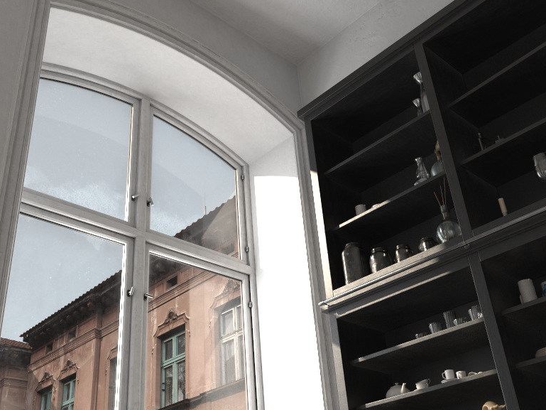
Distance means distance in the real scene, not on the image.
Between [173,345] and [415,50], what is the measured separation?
2063 mm

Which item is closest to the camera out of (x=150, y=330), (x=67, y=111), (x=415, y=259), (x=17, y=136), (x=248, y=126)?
(x=17, y=136)

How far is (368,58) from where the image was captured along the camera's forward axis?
4.21 meters

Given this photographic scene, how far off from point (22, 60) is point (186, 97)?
4.67 ft

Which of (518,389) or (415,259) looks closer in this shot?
(518,389)

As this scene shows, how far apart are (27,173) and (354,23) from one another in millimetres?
2449

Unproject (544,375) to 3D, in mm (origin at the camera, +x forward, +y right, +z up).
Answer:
(2612, 1097, -690)

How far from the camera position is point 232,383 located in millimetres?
3691

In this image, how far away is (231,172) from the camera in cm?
450

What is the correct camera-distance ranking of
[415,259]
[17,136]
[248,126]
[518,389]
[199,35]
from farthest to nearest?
1. [248,126]
2. [199,35]
3. [415,259]
4. [17,136]
5. [518,389]

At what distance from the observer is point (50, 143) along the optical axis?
3482 mm

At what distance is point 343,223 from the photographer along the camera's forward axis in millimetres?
3410

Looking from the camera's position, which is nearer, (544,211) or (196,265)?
(544,211)

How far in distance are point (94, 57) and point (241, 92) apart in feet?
3.13

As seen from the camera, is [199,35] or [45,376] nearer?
[45,376]

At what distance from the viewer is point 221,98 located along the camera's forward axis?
4.17 m

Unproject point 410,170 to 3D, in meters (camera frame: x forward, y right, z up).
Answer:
(3.61, 0.77, 0.19)

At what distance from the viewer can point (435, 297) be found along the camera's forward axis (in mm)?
3004

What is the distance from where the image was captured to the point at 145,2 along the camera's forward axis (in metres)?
3.79

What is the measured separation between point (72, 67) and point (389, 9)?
2.08 metres

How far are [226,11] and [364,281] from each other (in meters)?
2.17

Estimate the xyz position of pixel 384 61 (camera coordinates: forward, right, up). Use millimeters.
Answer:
(3480, 608, 784)

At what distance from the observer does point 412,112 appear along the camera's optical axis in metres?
3.73
